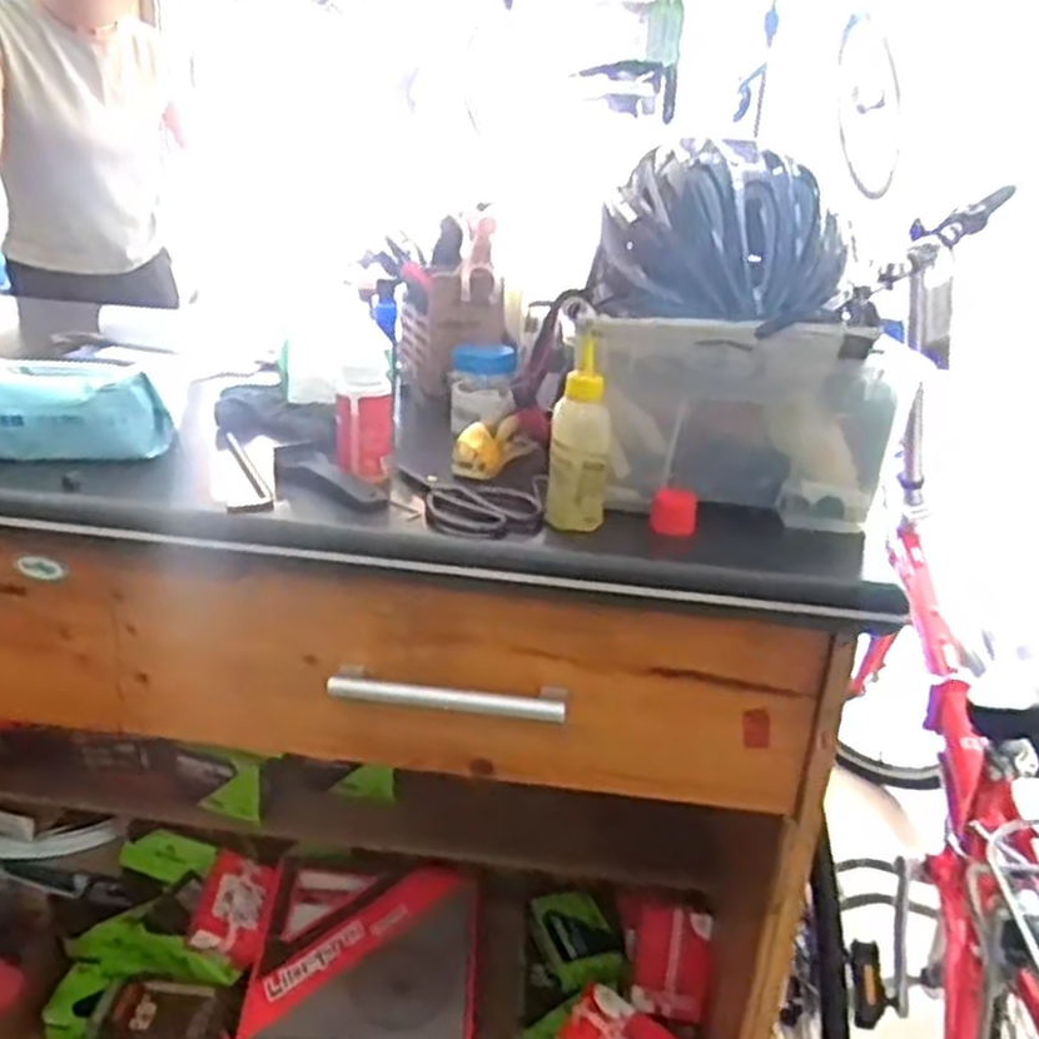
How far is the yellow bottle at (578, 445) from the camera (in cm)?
70.4
